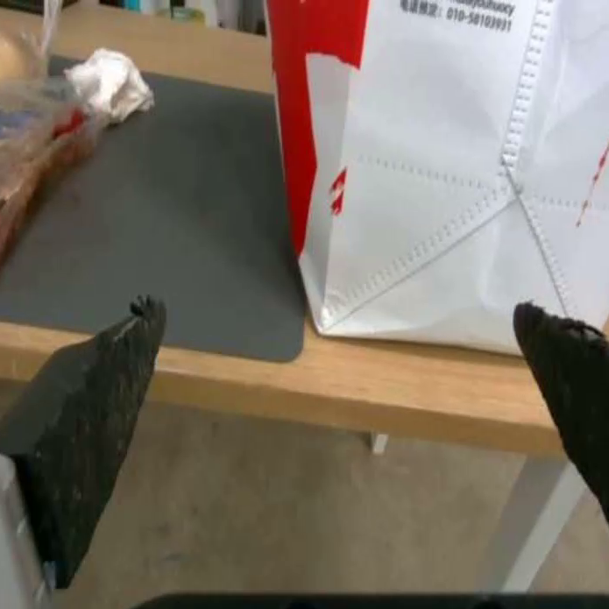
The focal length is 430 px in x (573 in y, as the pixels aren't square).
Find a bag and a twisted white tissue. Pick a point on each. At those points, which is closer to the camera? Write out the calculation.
Bag: at (485, 152), depth ≈ 24.3 cm
Twisted white tissue: at (109, 81), depth ≈ 44.7 cm
Compare the depths: 24.3 < 44.7
Closer: bag
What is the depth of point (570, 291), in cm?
28.0
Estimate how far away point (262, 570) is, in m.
0.936
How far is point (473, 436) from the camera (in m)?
0.288
